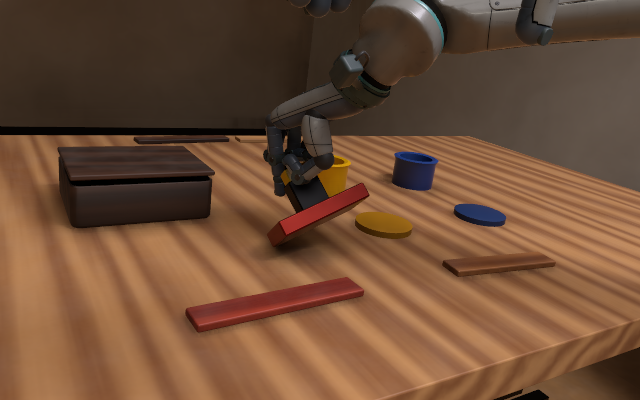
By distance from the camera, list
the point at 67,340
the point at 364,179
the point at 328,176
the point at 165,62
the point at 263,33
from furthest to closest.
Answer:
the point at 263,33 > the point at 165,62 > the point at 364,179 > the point at 328,176 > the point at 67,340

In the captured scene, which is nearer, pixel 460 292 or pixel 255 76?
pixel 460 292

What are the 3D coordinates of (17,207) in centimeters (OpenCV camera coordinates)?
(-35.4, 0.9, 62.6)

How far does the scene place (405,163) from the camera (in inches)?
35.08

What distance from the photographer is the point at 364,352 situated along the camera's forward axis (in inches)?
17.05

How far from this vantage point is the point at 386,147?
1.20 m

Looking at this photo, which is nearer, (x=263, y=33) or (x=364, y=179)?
(x=364, y=179)

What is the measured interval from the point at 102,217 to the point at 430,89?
2.73 meters

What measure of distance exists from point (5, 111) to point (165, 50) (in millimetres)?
1232

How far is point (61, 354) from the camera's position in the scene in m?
0.39

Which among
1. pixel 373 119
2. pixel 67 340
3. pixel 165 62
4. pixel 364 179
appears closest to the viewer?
pixel 67 340

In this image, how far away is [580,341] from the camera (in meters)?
0.50

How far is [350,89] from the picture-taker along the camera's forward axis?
0.53m

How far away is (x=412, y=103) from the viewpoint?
3240 millimetres

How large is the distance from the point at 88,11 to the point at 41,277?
394.2 cm

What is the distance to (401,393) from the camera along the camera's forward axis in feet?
1.28

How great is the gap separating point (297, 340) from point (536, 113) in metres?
2.36

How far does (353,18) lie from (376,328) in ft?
11.58

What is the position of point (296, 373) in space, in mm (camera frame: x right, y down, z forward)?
(-17, 129, 397)

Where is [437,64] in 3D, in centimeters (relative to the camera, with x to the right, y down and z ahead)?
(66.7, -77.0, 303.7)

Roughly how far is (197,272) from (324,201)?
0.497ft

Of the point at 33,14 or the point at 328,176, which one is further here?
the point at 33,14

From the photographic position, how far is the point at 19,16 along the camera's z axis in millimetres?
3671
